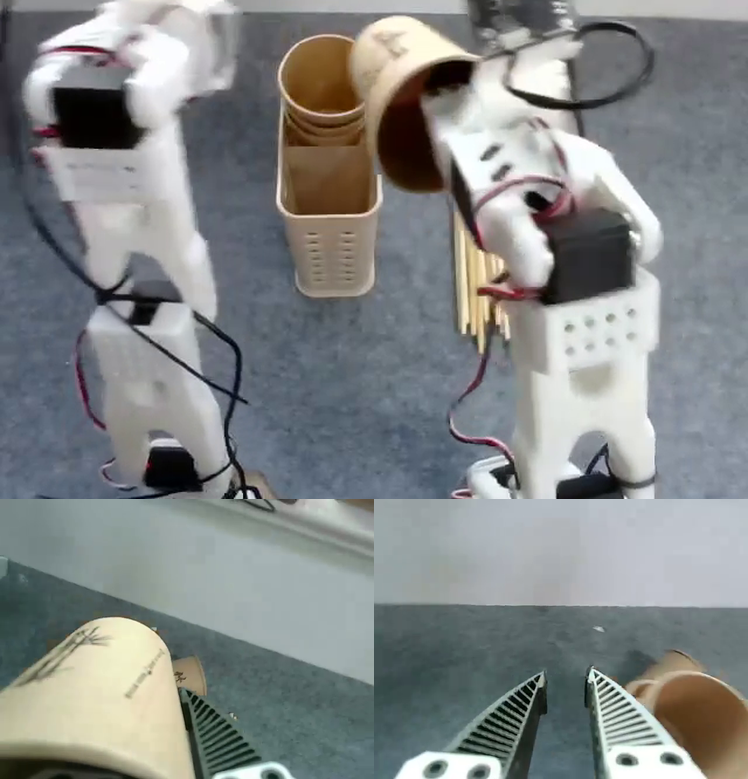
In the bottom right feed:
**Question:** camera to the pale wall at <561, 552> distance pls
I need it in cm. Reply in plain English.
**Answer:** The pale wall at <561, 552> sits 36.7 centimetres from the camera.

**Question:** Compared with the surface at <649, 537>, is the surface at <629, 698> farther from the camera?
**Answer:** Nope.

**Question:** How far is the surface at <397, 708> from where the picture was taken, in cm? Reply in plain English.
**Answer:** The surface at <397, 708> sits 35.6 centimetres from the camera.

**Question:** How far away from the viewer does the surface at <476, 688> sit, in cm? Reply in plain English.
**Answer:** The distance between the lens and the surface at <476, 688> is 37.6 centimetres.

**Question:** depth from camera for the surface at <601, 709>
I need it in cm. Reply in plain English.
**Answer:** Looking through the camera, the surface at <601, 709> is about 10.1 centimetres away.

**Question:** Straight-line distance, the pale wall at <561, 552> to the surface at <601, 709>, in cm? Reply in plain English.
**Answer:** The actual distance between the pale wall at <561, 552> and the surface at <601, 709> is close to 30.4 centimetres.

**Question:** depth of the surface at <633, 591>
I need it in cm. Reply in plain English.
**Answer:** The surface at <633, 591> appears at a camera distance of 43.4 centimetres.

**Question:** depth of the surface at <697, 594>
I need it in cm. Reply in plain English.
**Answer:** The distance between the lens and the surface at <697, 594> is 44.1 centimetres.

